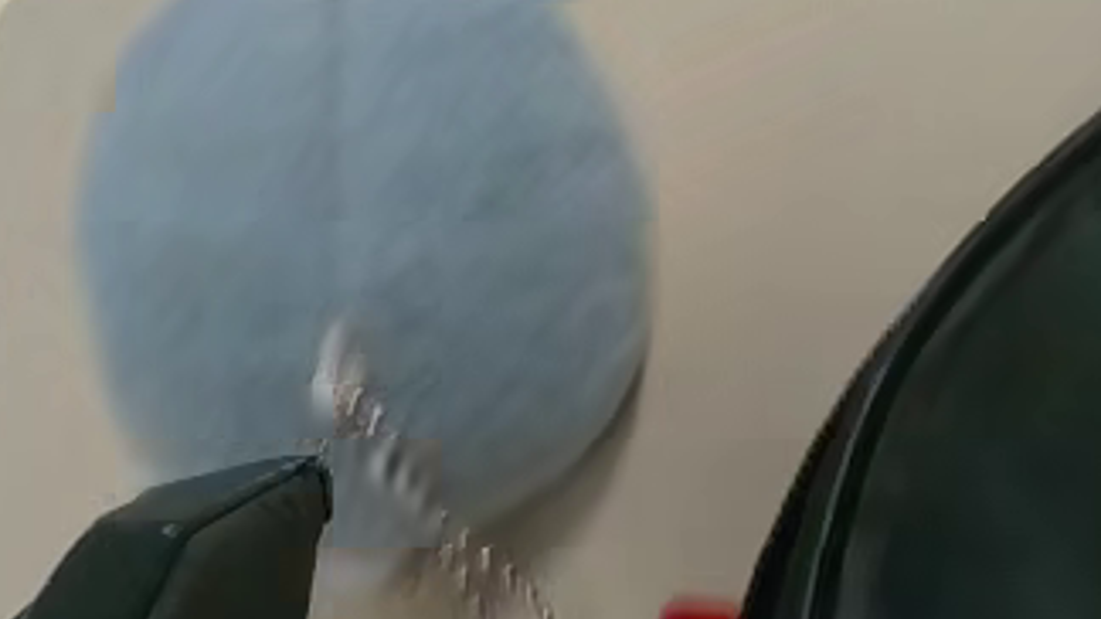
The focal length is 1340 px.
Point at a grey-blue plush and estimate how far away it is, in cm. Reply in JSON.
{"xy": [361, 130], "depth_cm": 16.4}
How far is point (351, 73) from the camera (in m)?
0.163
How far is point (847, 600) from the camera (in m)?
0.133
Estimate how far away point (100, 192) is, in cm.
16.6
